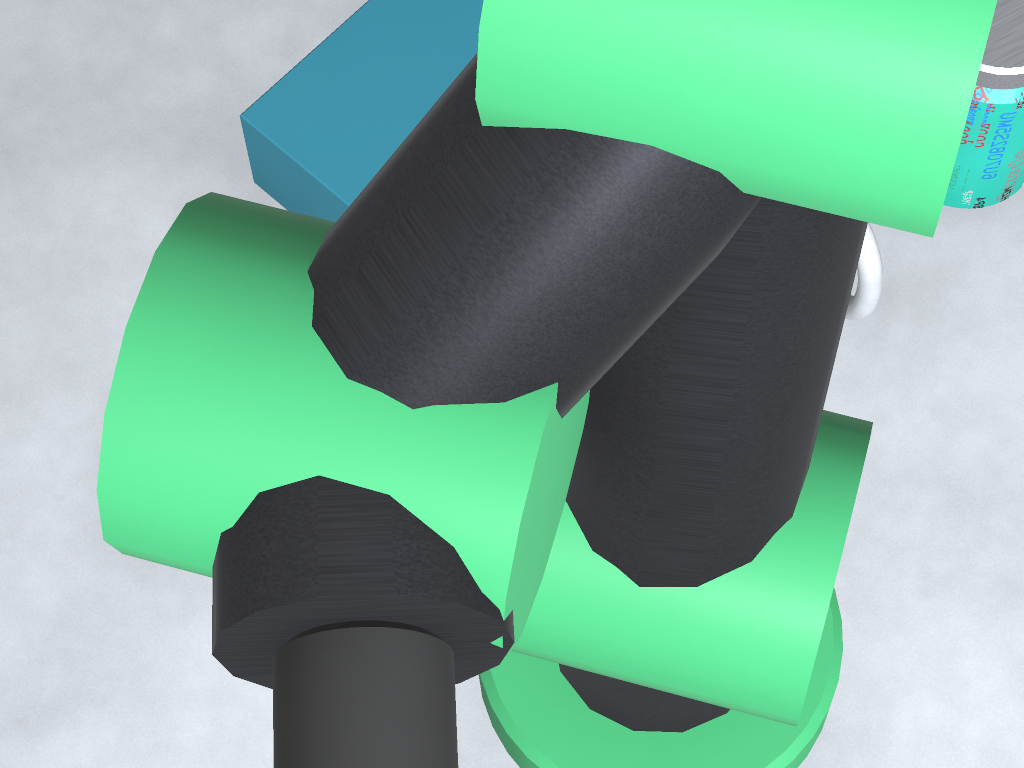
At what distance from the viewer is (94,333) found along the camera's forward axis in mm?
1085

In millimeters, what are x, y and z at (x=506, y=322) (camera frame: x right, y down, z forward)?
(-1, -16, 665)

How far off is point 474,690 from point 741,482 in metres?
0.261

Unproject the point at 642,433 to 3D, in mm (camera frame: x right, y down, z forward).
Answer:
(40, 15, 767)

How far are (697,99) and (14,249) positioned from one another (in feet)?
1.827

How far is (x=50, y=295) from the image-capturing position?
1.093 m

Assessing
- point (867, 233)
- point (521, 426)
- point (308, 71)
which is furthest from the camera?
point (308, 71)

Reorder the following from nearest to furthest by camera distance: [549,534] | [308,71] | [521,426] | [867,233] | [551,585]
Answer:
[521,426], [549,534], [551,585], [867,233], [308,71]

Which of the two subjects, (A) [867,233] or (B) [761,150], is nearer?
(B) [761,150]

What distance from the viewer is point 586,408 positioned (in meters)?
0.778

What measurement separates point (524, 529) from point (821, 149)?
0.474 ft

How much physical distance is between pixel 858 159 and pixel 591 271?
80 mm

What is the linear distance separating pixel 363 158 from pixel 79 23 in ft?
0.596

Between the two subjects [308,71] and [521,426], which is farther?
[308,71]

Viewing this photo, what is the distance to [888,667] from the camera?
3.335 ft

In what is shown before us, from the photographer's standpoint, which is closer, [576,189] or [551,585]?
[576,189]

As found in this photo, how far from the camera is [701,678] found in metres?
0.861

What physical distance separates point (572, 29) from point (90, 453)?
19.89 inches

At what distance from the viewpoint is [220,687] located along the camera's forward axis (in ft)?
3.337

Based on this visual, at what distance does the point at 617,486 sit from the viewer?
2.628 ft

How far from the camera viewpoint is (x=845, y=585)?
1.032 meters

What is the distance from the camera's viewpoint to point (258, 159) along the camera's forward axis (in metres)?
1.086

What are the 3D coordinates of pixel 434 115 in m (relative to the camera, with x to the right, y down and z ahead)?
(-0.021, -0.072, 0.677)
